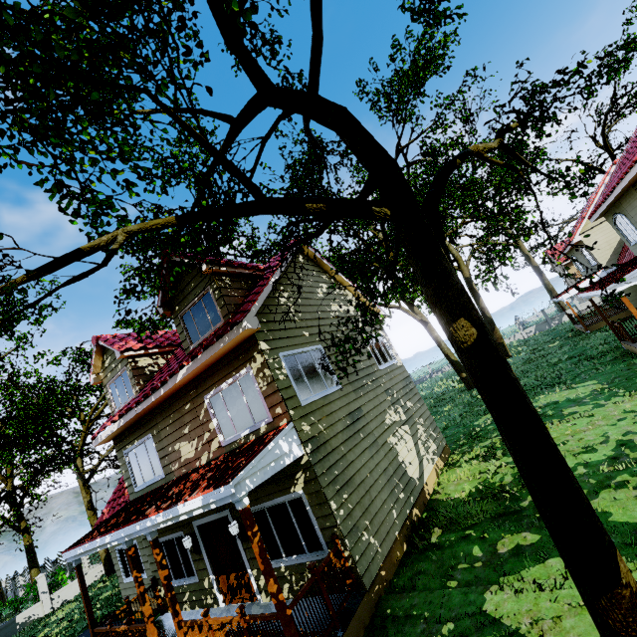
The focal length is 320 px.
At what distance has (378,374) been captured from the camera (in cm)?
1147

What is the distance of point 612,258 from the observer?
72.1 ft

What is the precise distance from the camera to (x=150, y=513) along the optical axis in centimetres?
666

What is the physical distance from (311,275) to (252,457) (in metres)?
7.04

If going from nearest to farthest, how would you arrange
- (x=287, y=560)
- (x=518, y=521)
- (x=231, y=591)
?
(x=518, y=521) → (x=287, y=560) → (x=231, y=591)

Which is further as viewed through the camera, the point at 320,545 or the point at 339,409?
the point at 339,409

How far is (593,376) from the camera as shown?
12984 millimetres

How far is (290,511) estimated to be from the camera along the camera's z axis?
23.6ft

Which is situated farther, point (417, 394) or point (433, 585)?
point (417, 394)

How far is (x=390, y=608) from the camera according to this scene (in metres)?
5.99

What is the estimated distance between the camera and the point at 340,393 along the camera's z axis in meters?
9.02

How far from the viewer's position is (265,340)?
7.75 m

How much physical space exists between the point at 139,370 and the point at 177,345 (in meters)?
1.71

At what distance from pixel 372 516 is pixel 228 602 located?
4.81m

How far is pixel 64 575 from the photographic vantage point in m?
22.9

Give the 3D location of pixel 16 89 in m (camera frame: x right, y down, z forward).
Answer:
(-4.78, -3.63, 5.04)

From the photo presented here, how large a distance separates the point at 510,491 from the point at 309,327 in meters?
6.64

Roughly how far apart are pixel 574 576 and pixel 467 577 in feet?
13.3

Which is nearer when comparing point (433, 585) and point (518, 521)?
point (433, 585)

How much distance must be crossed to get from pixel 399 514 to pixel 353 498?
1.89 m

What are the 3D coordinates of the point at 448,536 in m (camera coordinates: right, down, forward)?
(3.00, 5.05, 7.36)

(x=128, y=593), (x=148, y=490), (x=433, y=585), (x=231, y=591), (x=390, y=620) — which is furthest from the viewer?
(x=128, y=593)

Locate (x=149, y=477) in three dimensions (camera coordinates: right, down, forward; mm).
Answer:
(-5442, 5121, 10273)
